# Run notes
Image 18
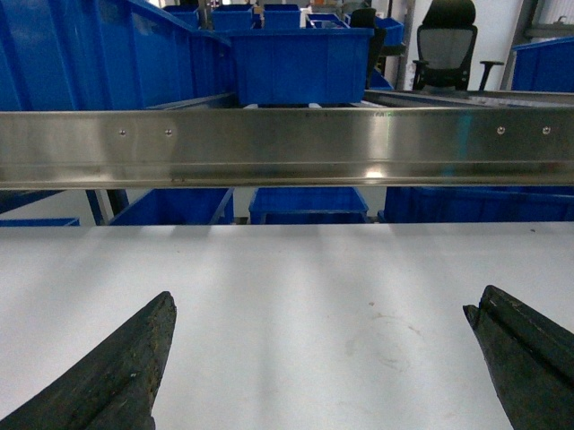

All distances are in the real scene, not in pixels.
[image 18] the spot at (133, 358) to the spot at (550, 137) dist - 541 mm
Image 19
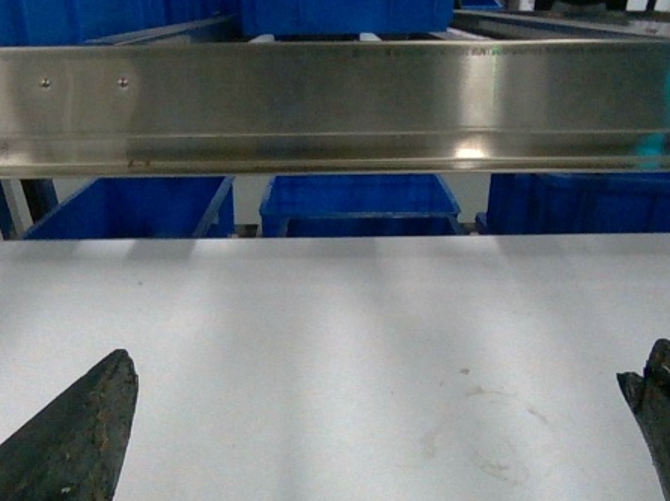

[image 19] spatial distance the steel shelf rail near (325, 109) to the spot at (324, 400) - 212 mm
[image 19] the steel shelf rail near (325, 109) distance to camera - 454 mm
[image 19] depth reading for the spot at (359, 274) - 504 mm
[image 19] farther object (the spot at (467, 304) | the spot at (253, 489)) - The spot at (467, 304)
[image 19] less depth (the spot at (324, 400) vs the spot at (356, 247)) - The spot at (324, 400)
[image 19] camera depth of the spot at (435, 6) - 914 mm
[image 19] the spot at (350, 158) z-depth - 475 mm
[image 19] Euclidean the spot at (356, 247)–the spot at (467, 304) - 117 mm
